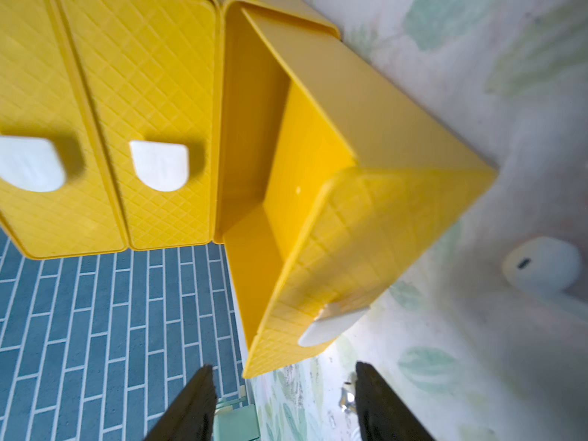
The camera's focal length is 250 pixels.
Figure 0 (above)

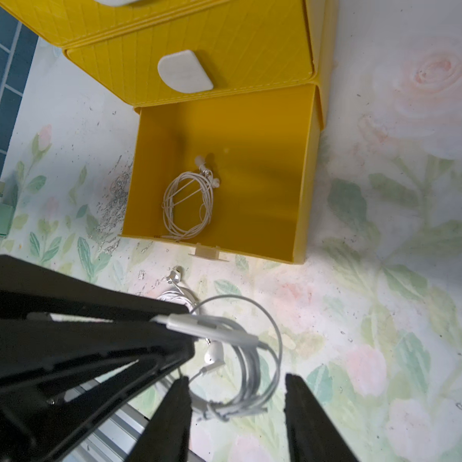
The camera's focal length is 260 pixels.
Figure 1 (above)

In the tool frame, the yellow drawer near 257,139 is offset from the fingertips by 1.1 inches right, 2.0 inches up and 9.5 inches forward.
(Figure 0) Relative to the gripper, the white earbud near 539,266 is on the right.
